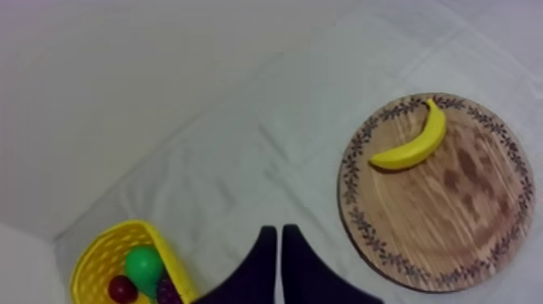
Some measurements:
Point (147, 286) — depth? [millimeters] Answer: 398 millimeters from the camera.
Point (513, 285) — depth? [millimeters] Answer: 310 millimeters from the camera.
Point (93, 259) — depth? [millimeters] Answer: 396 millimeters from the camera.
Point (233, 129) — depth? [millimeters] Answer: 587 millimeters from the camera.
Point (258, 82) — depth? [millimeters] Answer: 590 millimeters from the camera.
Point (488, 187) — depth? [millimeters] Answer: 379 millimeters from the camera.
